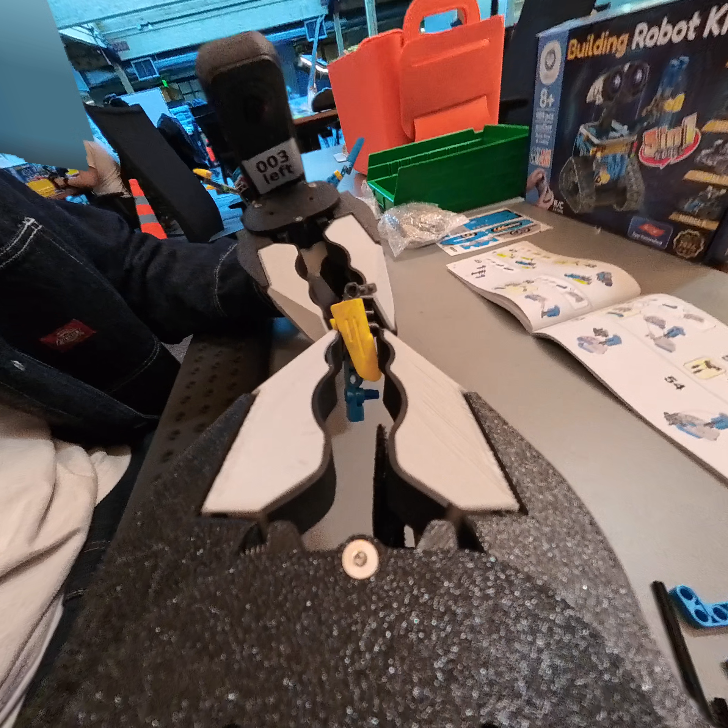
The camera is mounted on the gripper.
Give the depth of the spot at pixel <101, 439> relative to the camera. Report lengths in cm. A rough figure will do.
approximately 36 centimeters
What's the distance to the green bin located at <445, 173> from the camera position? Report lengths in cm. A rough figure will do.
approximately 54 centimeters
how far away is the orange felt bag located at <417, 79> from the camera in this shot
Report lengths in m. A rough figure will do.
approximately 0.61 meters
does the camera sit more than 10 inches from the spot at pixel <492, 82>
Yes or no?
yes
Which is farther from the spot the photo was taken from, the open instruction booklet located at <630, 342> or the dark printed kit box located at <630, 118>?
the dark printed kit box
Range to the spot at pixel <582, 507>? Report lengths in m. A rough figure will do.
approximately 0.06 meters
